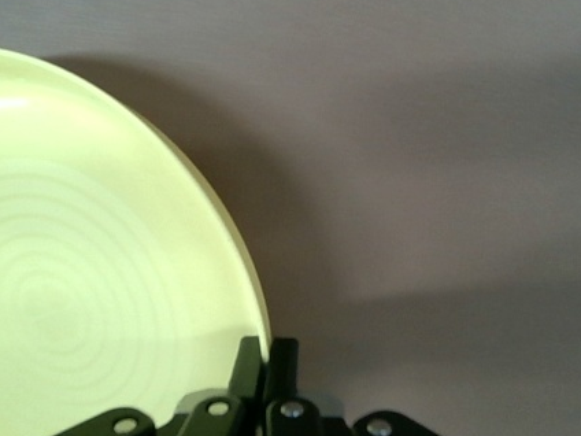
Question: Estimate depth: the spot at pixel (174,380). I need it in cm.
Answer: around 18.4 cm

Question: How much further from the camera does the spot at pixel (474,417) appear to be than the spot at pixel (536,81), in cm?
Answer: around 3.8 cm

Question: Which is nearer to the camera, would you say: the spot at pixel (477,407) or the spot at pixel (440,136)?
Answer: the spot at pixel (440,136)

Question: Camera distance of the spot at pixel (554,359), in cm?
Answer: around 18.1 cm

